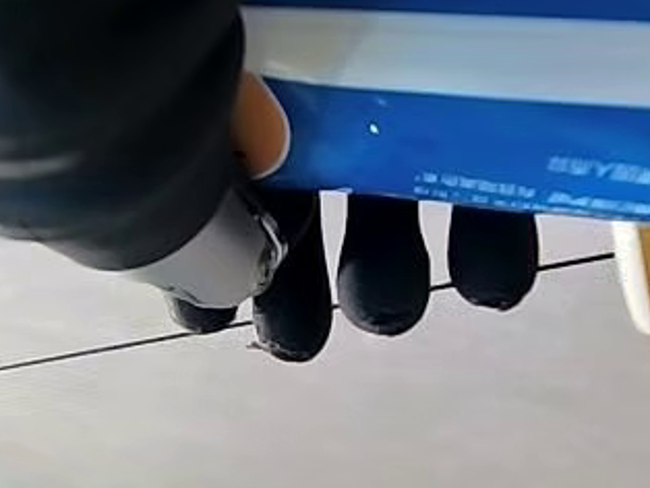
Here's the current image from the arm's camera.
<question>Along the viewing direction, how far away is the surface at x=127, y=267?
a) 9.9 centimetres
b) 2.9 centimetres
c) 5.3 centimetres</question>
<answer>a) 9.9 centimetres</answer>
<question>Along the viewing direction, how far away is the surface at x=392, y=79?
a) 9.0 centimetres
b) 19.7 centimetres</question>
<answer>a) 9.0 centimetres</answer>
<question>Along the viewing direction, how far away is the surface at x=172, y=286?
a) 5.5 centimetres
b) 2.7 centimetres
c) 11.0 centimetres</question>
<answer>c) 11.0 centimetres</answer>
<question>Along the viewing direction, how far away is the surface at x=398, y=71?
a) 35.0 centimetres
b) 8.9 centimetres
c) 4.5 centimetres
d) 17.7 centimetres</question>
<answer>b) 8.9 centimetres</answer>
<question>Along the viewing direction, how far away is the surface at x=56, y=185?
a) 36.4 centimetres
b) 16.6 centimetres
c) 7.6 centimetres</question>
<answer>c) 7.6 centimetres</answer>
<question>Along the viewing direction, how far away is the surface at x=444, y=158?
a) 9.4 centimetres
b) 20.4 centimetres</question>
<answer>a) 9.4 centimetres</answer>
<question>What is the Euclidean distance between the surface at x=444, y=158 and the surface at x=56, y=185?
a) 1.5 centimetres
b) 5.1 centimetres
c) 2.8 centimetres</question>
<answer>b) 5.1 centimetres</answer>
